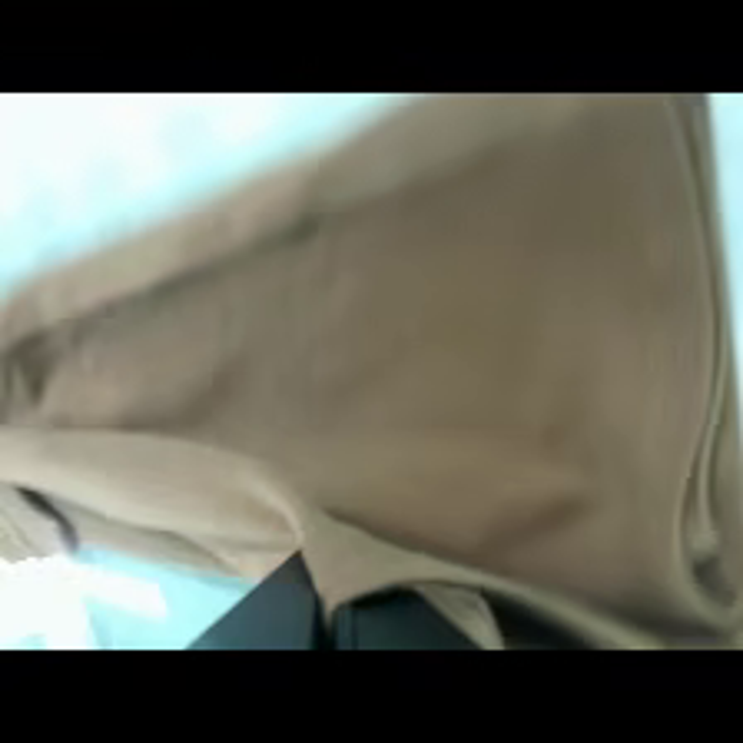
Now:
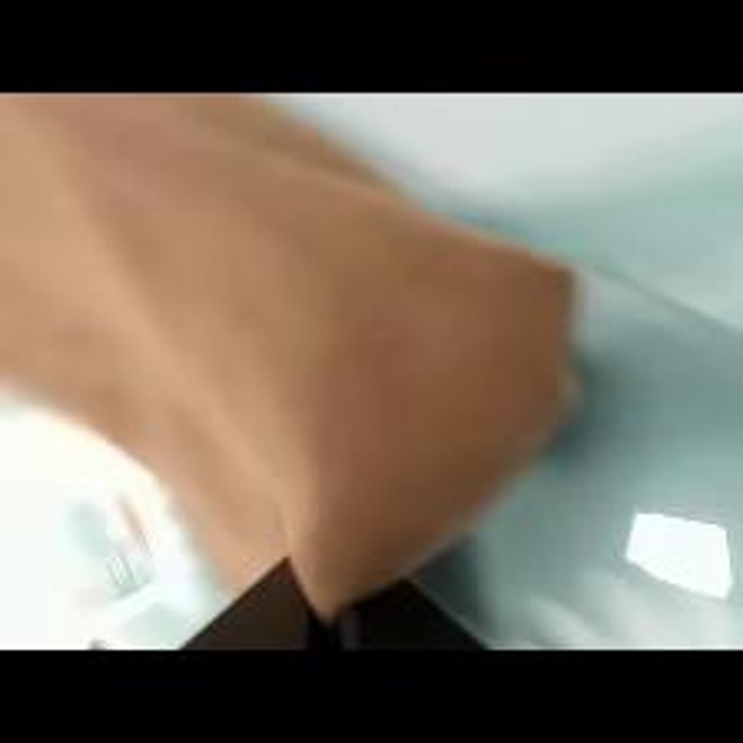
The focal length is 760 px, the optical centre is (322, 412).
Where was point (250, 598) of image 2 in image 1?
on the gripper
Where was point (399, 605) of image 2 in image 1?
on the gripper
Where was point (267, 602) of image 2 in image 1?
on the gripper
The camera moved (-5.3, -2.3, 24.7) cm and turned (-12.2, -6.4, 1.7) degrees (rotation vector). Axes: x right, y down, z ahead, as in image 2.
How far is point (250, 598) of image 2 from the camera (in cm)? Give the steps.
Same point in image 1: it moves with the camera, so can't triangulate
Depth ≈ 15.0 cm
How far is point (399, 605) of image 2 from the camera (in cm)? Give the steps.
Same point in image 1: it moves with the camera, so can't triangulate
Depth ≈ 14.8 cm
